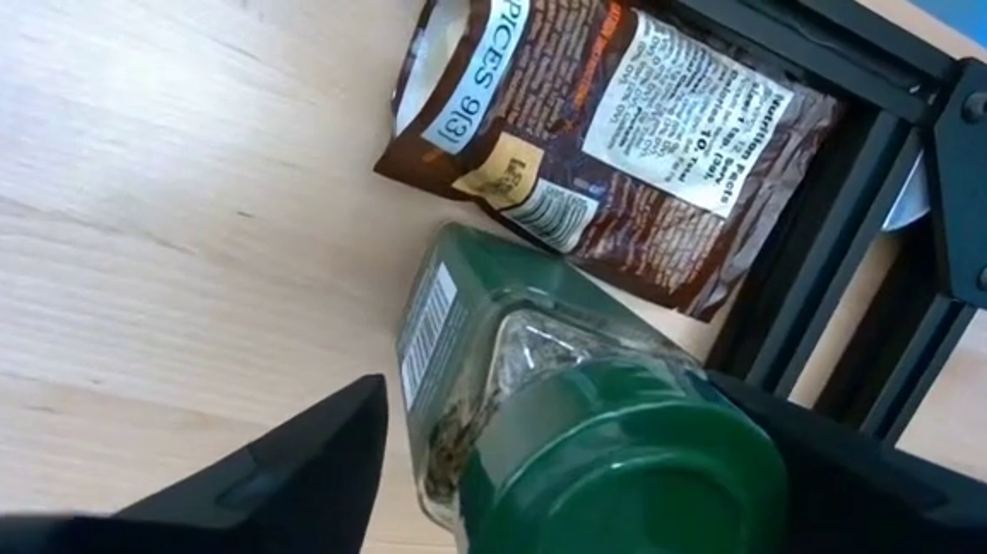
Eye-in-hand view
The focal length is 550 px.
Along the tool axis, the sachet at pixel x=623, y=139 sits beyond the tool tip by 61 mm.
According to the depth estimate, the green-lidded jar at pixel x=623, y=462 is 63 mm from the camera.
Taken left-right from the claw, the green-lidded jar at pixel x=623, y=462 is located 6 mm right.
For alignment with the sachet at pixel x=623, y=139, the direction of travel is right.
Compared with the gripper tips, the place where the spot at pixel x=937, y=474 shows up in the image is lower.
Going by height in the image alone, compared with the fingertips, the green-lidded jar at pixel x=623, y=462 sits lower.
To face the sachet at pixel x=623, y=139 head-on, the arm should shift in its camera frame up.
